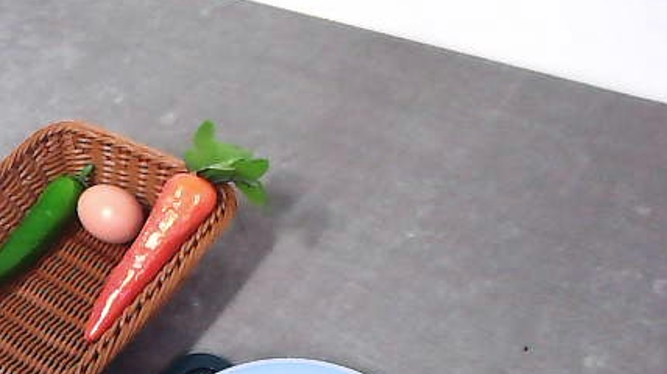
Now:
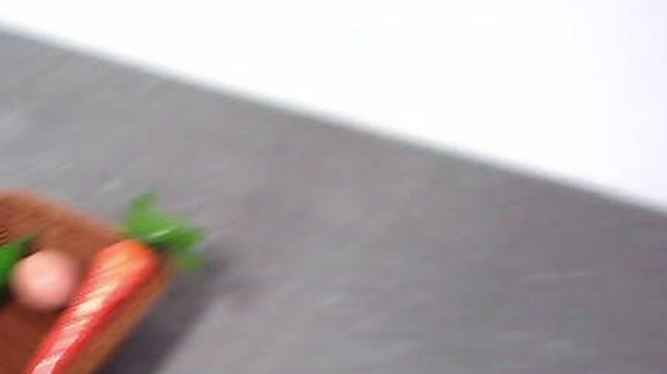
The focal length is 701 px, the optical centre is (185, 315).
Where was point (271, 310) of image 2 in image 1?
[343, 245]
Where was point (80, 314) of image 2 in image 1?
[144, 247]
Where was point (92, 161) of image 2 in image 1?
[152, 90]
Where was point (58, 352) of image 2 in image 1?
[126, 286]
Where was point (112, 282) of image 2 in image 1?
[176, 216]
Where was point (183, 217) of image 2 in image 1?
[248, 147]
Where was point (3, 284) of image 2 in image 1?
[65, 216]
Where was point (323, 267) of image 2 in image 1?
[398, 199]
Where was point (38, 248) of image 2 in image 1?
[99, 180]
